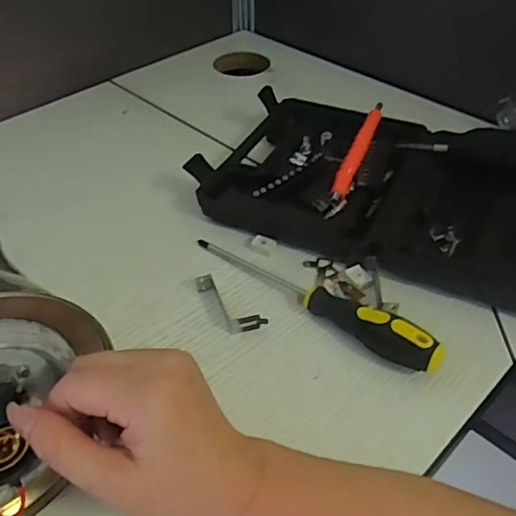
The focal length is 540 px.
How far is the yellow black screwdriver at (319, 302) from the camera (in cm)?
41.6
